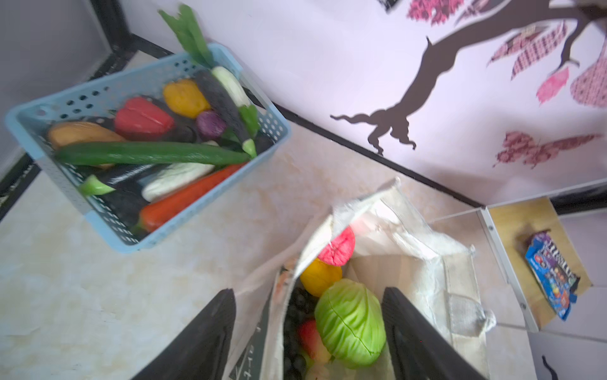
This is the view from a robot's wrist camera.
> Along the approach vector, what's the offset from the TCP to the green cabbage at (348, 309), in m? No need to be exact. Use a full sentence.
Depth-wise, along the approach, the green cabbage at (348, 309) lies in front of the fingers by 0.11 m.
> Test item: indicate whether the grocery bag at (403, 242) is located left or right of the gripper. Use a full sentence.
For alignment with the grocery bag at (403, 242), the direction of travel is right.
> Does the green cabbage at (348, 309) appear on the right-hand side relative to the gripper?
yes
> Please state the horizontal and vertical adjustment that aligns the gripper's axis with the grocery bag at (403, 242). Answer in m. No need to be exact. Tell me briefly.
Move 0.11 m right and 0.08 m down.
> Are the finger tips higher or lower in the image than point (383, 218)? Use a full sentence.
In the image, the finger tips appear lower than point (383, 218).
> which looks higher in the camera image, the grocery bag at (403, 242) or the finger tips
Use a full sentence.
The grocery bag at (403, 242) is higher in the camera image.
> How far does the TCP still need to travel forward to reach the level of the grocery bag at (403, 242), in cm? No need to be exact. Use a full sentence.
The axial distance from the jaws to the grocery bag at (403, 242) is 13 cm.
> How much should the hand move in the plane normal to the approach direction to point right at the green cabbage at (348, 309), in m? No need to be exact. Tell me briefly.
Move the gripper 0.05 m right and 0.16 m down.
